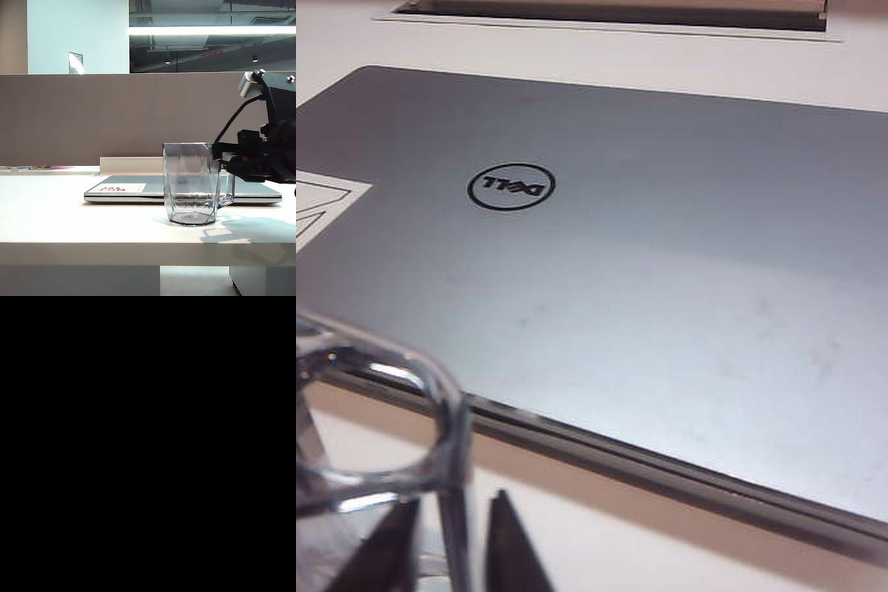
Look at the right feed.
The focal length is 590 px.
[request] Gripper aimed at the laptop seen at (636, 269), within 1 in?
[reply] No.
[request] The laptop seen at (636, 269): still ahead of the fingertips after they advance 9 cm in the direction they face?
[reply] Yes.
